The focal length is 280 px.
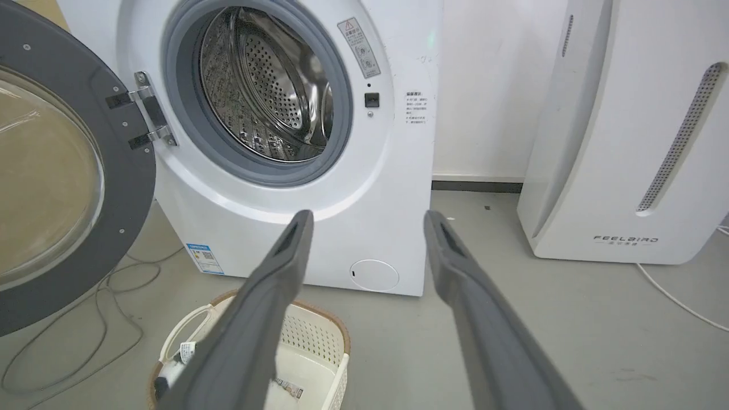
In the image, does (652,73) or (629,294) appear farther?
(629,294)

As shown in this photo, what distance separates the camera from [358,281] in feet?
2.206

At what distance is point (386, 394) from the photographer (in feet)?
1.730

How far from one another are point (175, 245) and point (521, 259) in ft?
3.592

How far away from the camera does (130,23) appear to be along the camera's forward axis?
43.6 centimetres

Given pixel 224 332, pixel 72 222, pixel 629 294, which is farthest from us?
pixel 629 294

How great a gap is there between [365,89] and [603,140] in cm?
47.5

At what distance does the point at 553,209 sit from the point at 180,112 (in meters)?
0.835

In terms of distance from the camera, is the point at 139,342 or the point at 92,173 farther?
the point at 139,342

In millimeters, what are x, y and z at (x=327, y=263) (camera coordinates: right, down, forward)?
(-81, 144, 652)

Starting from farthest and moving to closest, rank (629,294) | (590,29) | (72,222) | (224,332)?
1. (629,294)
2. (590,29)
3. (72,222)
4. (224,332)

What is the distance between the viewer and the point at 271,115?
0.814 m

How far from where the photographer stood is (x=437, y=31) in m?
0.348

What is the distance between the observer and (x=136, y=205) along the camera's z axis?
0.501m

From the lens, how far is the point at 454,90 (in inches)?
33.23

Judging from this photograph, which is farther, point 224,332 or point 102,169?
point 102,169

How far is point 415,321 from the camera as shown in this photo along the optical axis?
64.7cm

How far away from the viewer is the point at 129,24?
0.437m

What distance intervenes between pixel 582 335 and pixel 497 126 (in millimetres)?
610

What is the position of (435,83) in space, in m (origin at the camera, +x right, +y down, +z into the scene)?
(0.102, -0.163, 0.387)

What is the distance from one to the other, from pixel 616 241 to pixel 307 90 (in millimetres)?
902

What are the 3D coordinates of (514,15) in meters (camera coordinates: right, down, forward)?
(0.395, -0.483, 0.711)

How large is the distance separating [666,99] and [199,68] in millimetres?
851
